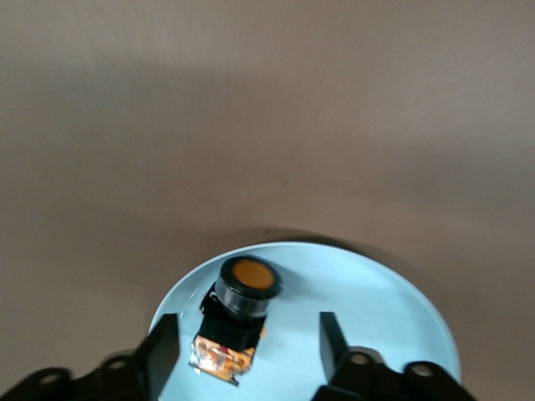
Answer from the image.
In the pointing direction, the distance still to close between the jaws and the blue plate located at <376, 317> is 3 cm.
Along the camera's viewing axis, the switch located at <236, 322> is 17 cm out.
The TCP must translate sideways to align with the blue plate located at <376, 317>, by 7 cm to the right.
